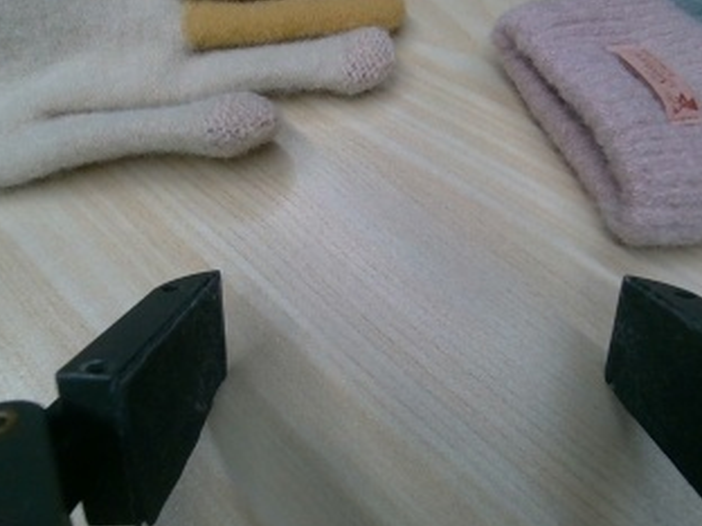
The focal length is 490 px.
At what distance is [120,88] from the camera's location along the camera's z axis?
14.2 centimetres

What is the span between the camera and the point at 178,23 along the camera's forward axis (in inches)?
5.66

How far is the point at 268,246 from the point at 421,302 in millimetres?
39

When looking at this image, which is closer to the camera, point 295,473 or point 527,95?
point 295,473

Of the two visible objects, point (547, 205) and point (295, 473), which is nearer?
point (295, 473)

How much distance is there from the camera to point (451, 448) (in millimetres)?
95

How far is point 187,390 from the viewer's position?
0.248 ft

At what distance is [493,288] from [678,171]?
47 millimetres

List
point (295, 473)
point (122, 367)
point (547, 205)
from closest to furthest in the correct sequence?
point (122, 367) → point (295, 473) → point (547, 205)

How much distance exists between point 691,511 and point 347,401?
68 mm

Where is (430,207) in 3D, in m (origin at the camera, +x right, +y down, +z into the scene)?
(0.020, -0.014, 0.123)

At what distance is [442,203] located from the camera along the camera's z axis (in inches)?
4.85

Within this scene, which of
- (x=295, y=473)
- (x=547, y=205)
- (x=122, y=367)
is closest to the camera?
(x=122, y=367)

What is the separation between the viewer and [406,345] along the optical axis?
10.6 cm

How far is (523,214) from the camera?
0.396ft

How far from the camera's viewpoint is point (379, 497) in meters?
0.092

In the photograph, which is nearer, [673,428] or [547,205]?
[673,428]

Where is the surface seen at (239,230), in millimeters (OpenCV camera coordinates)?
(-27, -8, 121)

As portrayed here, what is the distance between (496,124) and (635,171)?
0.137 ft

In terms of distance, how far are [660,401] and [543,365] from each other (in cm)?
2.9

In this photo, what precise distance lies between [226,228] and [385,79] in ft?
0.216

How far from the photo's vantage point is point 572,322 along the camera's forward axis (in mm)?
107

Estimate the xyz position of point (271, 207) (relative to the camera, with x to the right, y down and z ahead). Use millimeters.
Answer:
(-20, -14, 124)
